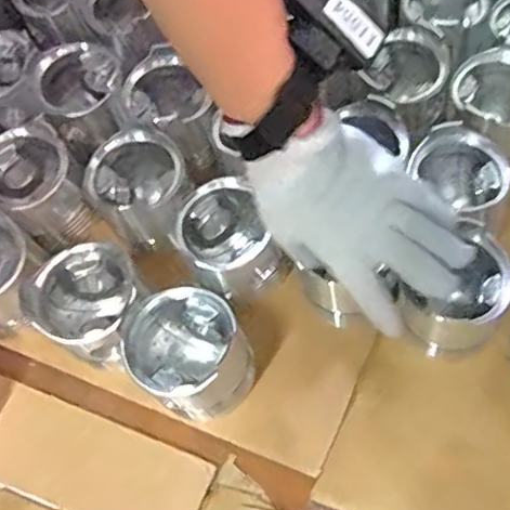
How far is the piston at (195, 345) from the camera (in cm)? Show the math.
Opposite edges: (121, 353), (254, 354)
True span ≈ 10.4 cm
Span in the image = √((254 − 121)² + (354 − 353)²) = 133 px
Focal length ≈ 640 px
Depth = focal length × true span ÷ span in the image = 640 × 10.4 ÷ 133 = 50.0 cm
